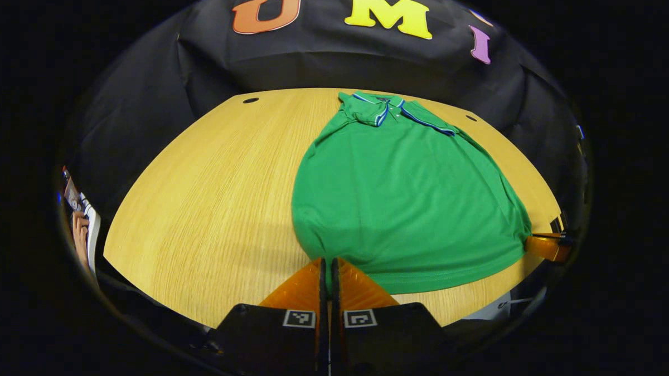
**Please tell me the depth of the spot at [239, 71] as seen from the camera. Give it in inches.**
19 in

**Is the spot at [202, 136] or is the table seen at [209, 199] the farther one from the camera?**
the spot at [202, 136]

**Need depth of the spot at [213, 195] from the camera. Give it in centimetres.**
18 cm

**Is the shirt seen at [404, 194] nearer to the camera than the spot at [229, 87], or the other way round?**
the shirt seen at [404, 194]

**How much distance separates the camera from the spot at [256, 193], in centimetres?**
19 cm

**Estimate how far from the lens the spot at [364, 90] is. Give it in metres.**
0.54 m

